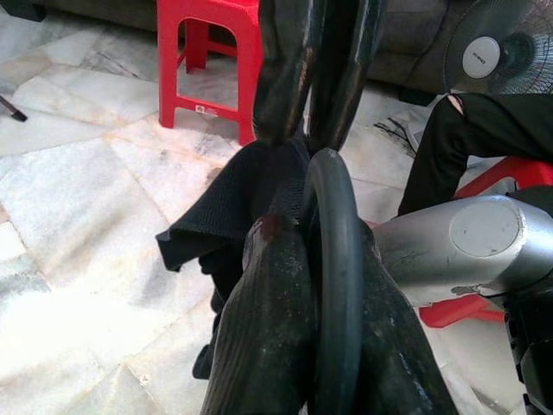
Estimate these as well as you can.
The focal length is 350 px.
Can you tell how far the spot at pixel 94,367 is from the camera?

around 75.9 centimetres

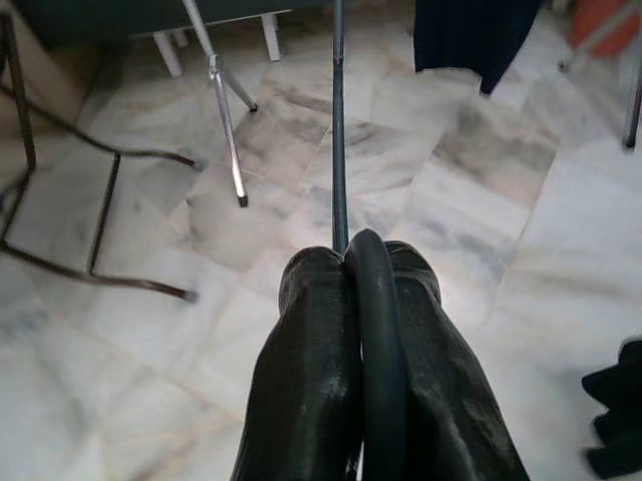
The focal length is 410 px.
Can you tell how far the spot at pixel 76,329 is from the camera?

around 94.3 centimetres

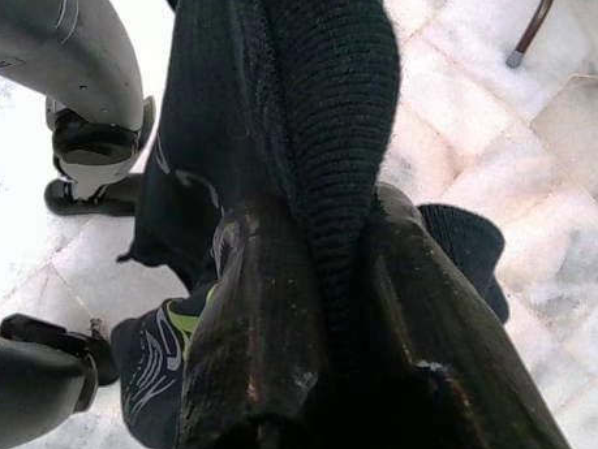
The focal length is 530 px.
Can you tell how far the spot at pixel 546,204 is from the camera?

around 102.0 centimetres

